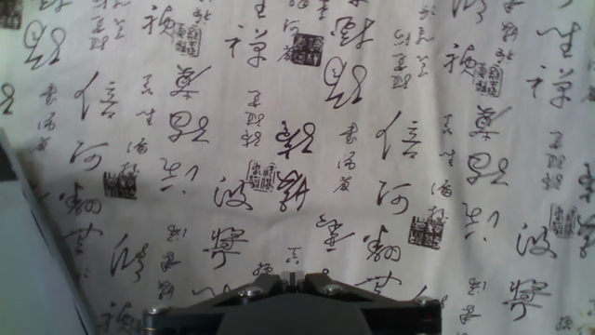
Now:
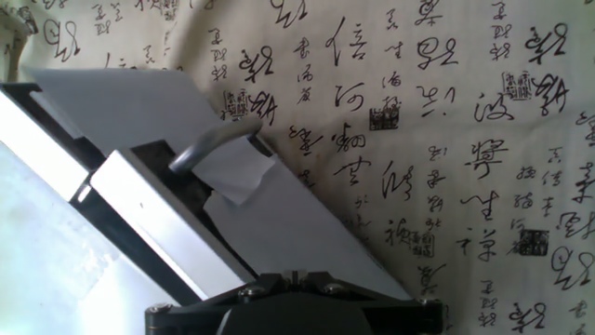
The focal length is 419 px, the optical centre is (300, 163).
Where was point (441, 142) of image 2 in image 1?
[181, 222]
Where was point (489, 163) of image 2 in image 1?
[226, 253]
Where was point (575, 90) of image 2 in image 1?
[315, 191]
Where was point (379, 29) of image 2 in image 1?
[133, 91]
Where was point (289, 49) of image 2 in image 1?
[34, 93]
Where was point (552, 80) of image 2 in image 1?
[296, 177]
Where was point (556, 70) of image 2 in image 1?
[302, 167]
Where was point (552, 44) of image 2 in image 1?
[301, 141]
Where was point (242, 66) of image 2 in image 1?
out of view
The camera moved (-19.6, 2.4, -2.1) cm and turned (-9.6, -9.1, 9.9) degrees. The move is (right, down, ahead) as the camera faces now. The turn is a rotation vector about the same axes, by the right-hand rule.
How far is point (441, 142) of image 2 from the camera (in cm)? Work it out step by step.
Match in image 1: (181, 222)
Lens distortion: small
With the camera's turn undone = (181, 222) rotated by (9.6, 9.1, -9.9) degrees = (257, 164)
Disparity in x = 257 − 441 = -184 px
Pixels from centre = 257 − 300 = -43 px
Depth = (focal length × move right − pixels from centre × move ahead) / disparity = (419 × (-19.6) − (-43) × (-2.1)) / (-184) = (-8212.4 − 90.3) / (-184) = -8302.7 / (-184) = 45.1 cm
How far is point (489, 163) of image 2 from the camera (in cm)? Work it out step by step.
Match in image 1: (226, 253)
Lens distortion: small
With the camera's turn undone = (226, 253) rotated by (9.6, 9.1, -9.9) degrees = (304, 186)
Disparity in x = 304 − 489 = -185 px
Pixels from centre = 304 − 300 = 4 px
Depth = (focal length × move right − pixels from centre × move ahead) / disparity = (419 × (-19.6) − 4 × (-2.1)) / (-185) = (-8212.4 − (-8.4)) / (-185) = -8204 / (-185) = 44.3 cm
